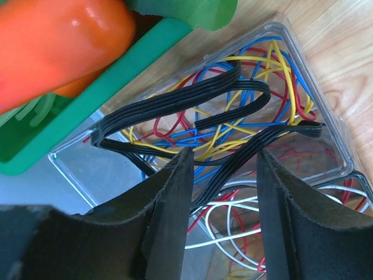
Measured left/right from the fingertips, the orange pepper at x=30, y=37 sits 82 mm to the left.
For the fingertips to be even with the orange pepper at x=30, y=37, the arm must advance 24 mm.
